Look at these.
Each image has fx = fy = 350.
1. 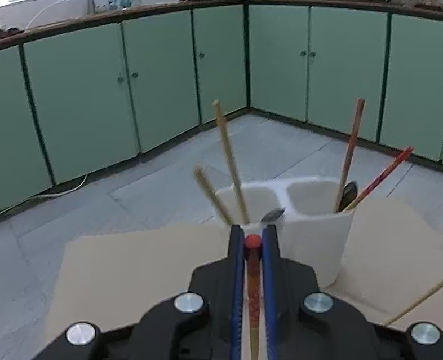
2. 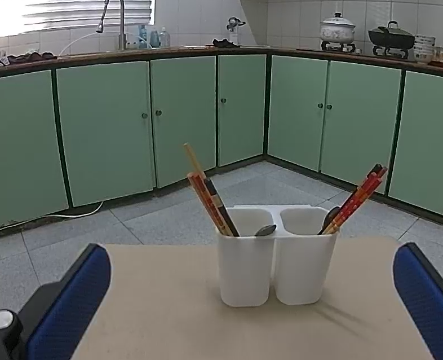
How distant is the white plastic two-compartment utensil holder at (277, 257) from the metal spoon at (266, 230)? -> 0.05 m
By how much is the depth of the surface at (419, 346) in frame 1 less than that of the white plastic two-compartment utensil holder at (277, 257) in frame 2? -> 0.36 m
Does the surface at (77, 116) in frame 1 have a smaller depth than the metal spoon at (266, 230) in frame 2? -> no
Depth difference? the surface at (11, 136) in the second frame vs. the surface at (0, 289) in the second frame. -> 0.23 m
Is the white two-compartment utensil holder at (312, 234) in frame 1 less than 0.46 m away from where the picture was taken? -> yes
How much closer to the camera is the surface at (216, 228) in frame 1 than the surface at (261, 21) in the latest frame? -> 2.22 m
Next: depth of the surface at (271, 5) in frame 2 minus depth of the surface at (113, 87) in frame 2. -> 1.13 m
